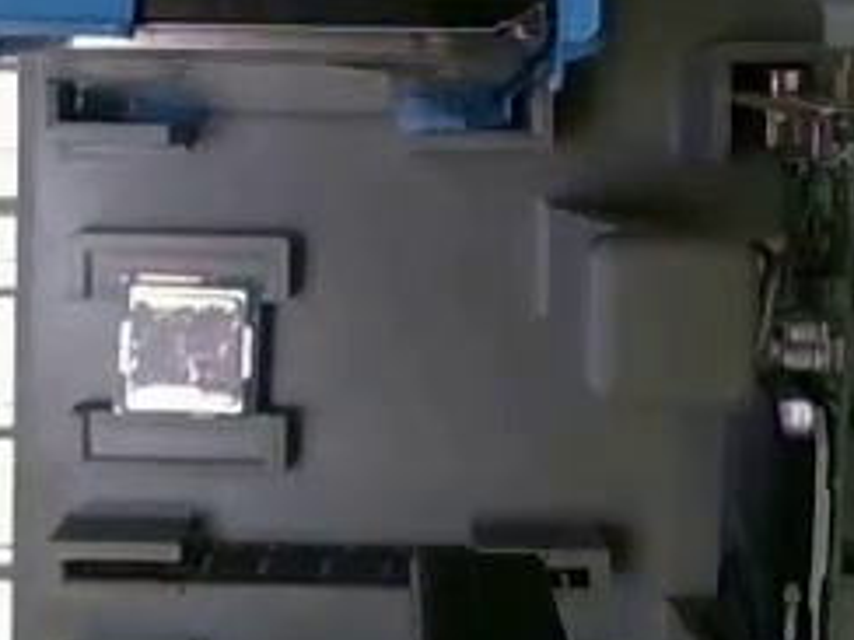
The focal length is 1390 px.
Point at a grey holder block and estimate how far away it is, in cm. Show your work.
Pixel: (120, 435)
Endpoints: (81, 434), (291, 442)
Apparent size = √((291 - 81)² + (442 - 434)²) = 210 px
Actual size ≈ 5.5 cm
Distance from the camera = focal length · actual size / apparent size = 1390 · 5.5 / 210 = 36.4 cm
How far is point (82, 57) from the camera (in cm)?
24.6
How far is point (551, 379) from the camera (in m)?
0.371
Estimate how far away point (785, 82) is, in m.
0.318
